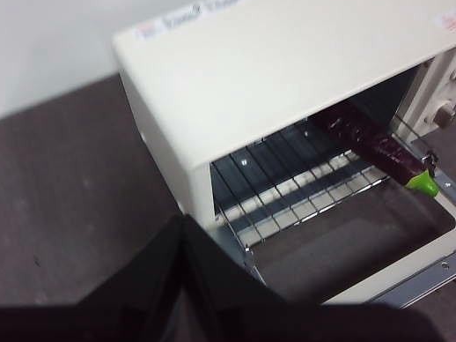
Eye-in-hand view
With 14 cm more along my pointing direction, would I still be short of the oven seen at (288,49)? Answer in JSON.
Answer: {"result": true}
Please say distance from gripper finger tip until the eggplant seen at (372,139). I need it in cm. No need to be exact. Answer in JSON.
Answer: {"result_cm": 38}
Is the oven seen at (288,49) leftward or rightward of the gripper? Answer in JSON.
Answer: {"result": "right"}
